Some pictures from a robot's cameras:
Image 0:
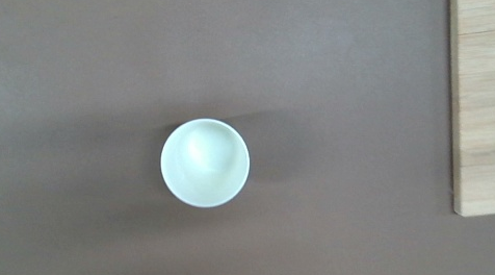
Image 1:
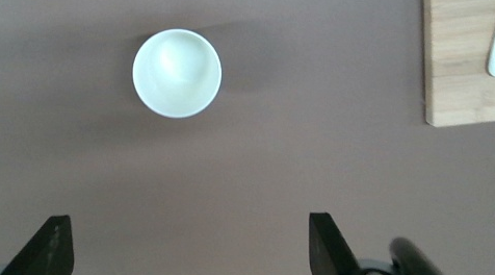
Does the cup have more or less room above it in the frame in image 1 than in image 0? Less.
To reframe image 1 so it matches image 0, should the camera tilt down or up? Up.
